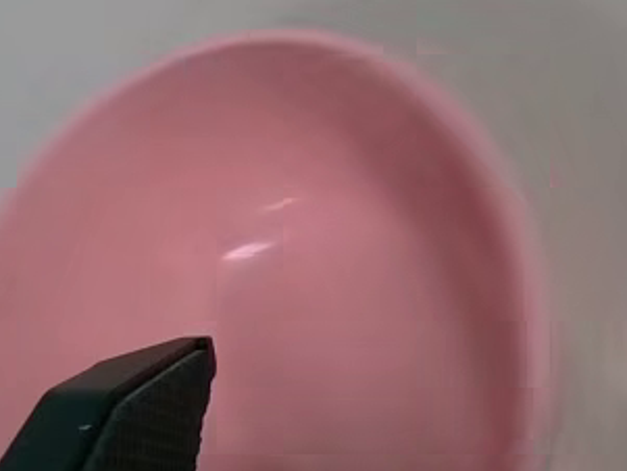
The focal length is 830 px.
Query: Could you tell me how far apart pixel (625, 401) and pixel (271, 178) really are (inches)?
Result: I get 3.8 in.
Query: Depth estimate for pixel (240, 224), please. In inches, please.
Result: About 8.1 in from the camera.
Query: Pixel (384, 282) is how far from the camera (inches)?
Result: I'd say 7.4 in.
